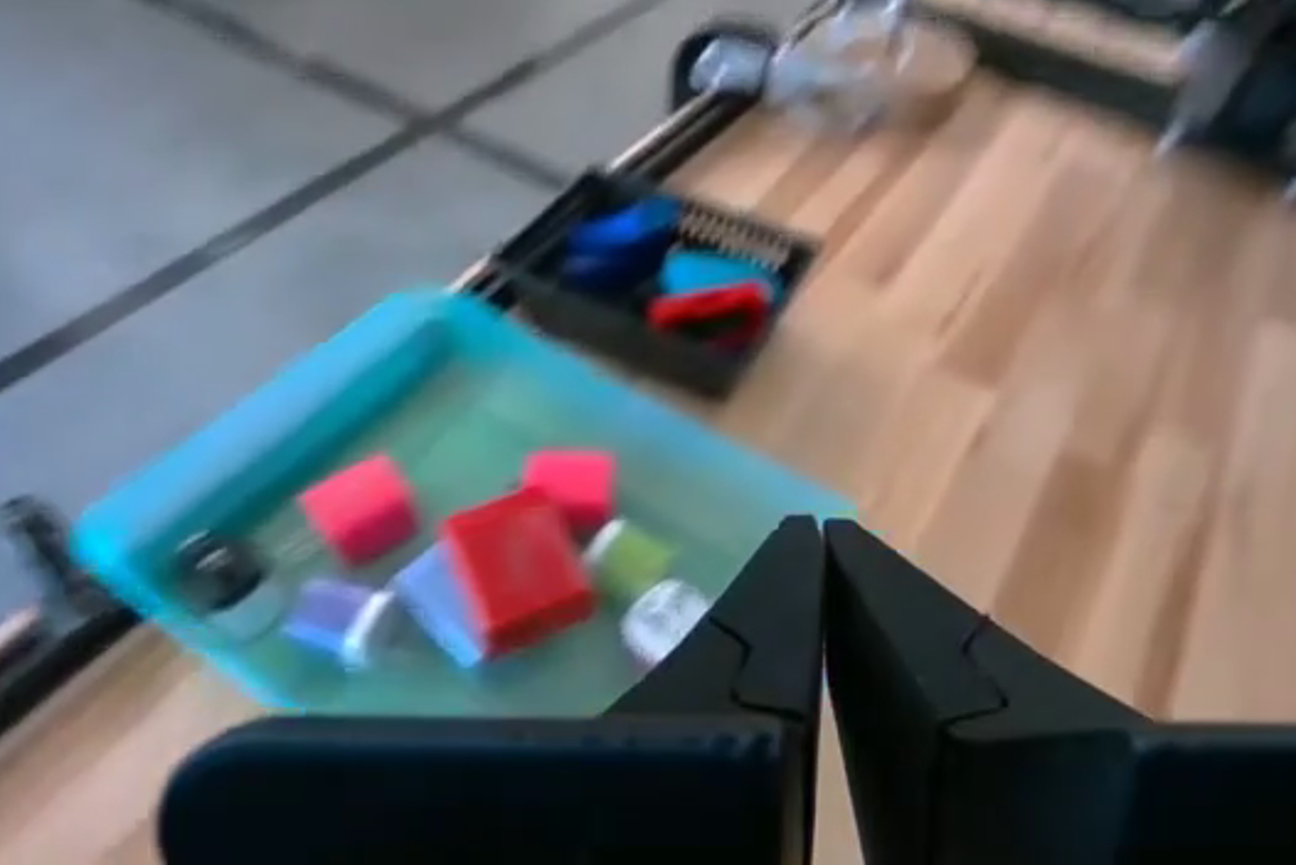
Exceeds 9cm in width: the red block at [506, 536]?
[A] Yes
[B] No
[B]
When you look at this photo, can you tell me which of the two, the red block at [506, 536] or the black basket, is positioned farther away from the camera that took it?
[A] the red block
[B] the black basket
[B]
